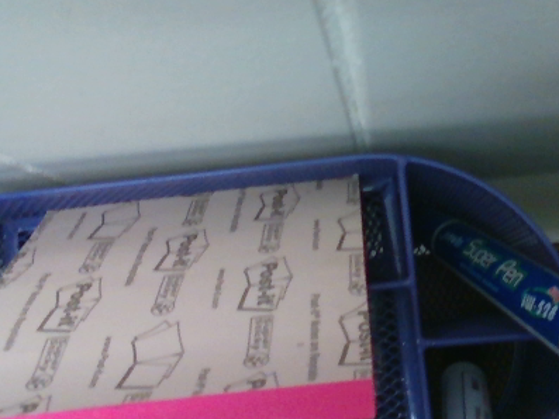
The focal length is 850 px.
The z-distance from the camera to the point at [176, 189] is 26.2 cm.
Between the point at [190, 398] and the point at [372, 123], the object deeper in the scene is the point at [372, 123].
The depth at the point at [159, 263] is 23.5 cm.
Taking depth into account, the point at [190, 398] and the point at [530, 243] are 10.4 cm apart.
The point at [530, 243] sits 23.3 cm from the camera.
By my estimate, the point at [14, 155] is 23.3 cm from the camera.
The point at [271, 291] has a depth from the camera of 21.4 cm.
